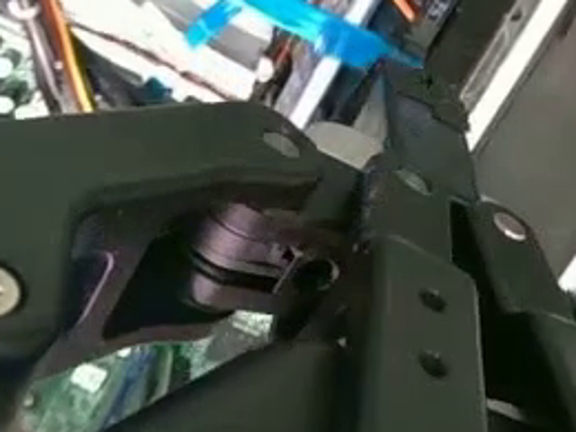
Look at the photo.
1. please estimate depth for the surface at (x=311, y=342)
Approximately 3.5 inches
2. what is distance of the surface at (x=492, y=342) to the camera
Approximately 4.3 inches
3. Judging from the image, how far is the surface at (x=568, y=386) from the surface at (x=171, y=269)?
Approximately 1.9 inches
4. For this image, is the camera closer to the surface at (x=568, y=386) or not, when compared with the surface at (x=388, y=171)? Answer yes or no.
Yes
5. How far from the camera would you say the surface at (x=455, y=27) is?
Approximately 8.2 inches
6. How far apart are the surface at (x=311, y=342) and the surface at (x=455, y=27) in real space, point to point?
Approximately 5.5 inches
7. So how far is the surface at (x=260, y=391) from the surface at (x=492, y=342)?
Approximately 1.6 inches
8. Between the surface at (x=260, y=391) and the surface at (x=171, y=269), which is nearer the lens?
The surface at (x=260, y=391)
